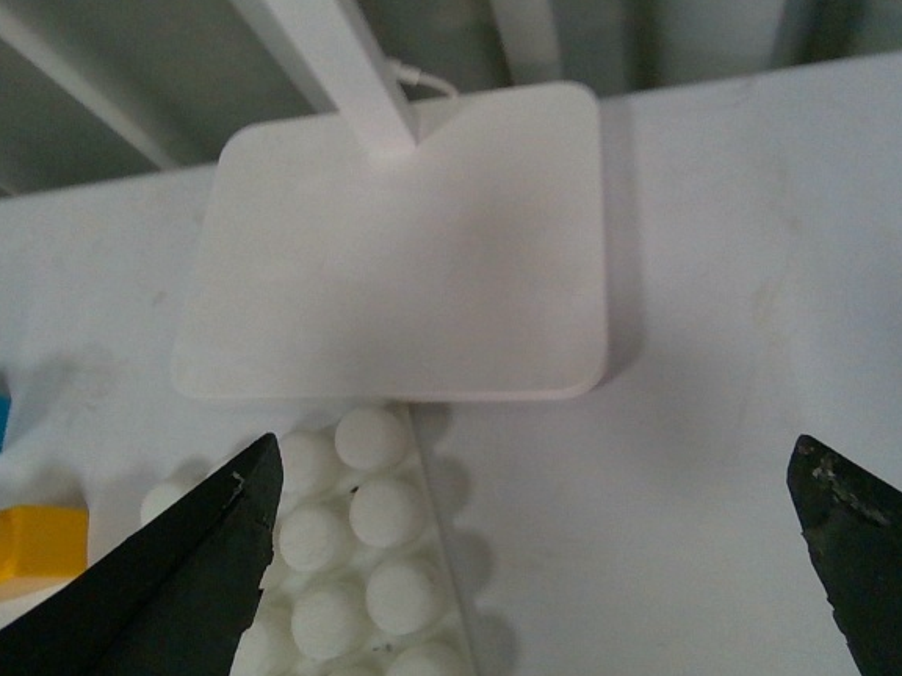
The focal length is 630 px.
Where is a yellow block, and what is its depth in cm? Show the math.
Pixel: (27, 550)
Edges: (28, 506), (28, 592)
Apparent span = 592 - 506 = 86 px
Actual span ≈ 3.9 cm
Depth = focal length × actual span / apparent span = 630 × 3.9 / 86 = 28.6 cm
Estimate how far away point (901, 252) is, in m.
0.250
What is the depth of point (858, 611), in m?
0.084
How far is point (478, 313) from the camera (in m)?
0.271
